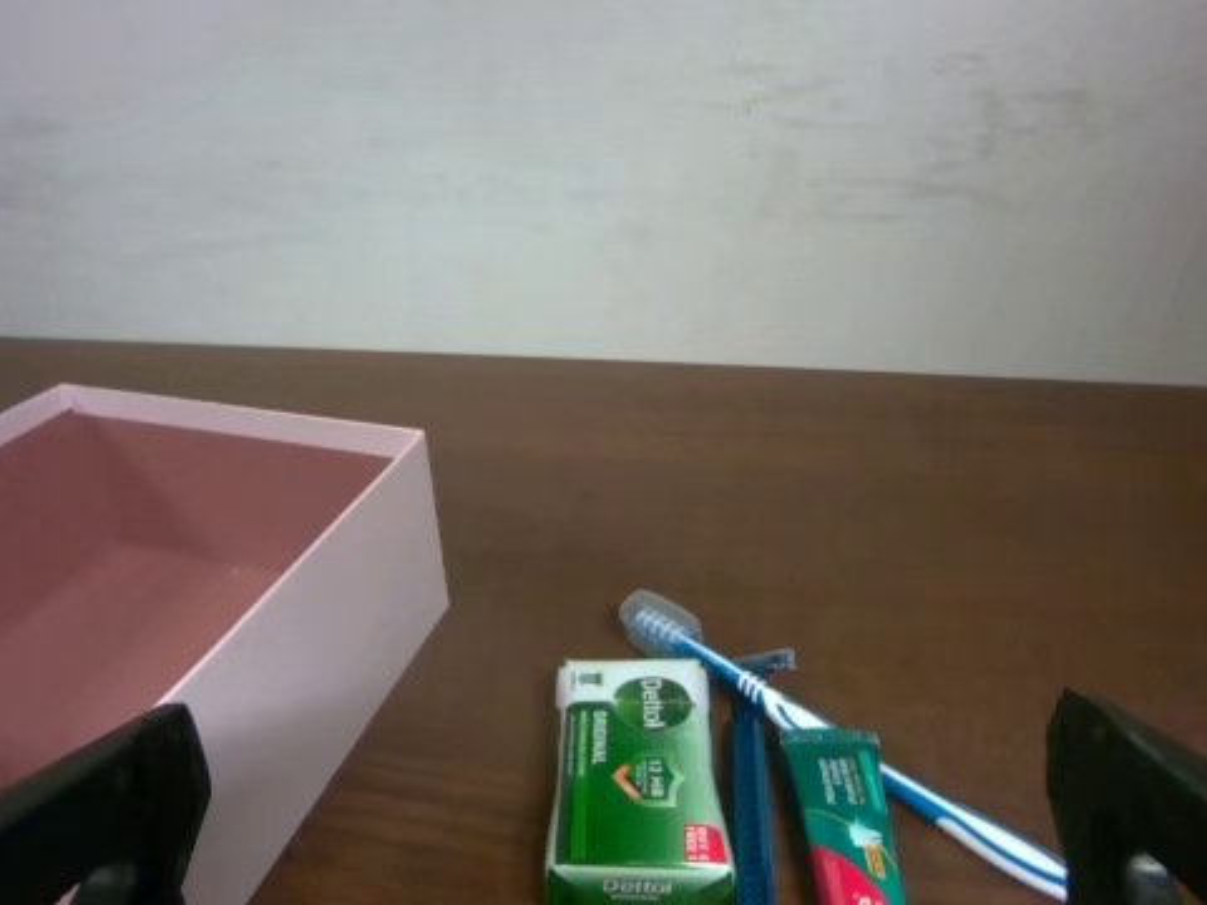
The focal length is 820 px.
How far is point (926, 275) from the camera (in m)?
0.574
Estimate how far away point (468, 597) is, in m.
0.388
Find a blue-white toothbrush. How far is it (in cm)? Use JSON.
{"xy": [662, 627], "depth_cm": 33.4}
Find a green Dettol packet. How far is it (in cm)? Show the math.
Position in the image: (639, 850)
Edges: (559, 781), (712, 781)
Apparent size = 712 − 559 = 153 px
Physical size ≈ 4.8 cm
Depth = focal length × physical size ÷ apparent size = 820 × 4.8 ÷ 153 = 25.7 cm
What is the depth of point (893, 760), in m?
0.299
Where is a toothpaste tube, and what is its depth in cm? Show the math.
Position in the image: (831, 755)
Edges: (804, 823), (886, 810)
Apparent size = √((886 − 804)² + (823 − 810)²) = 83 px
Physical size ≈ 2.7 cm
Depth = focal length × physical size ÷ apparent size = 820 × 2.7 ÷ 83 = 26.7 cm
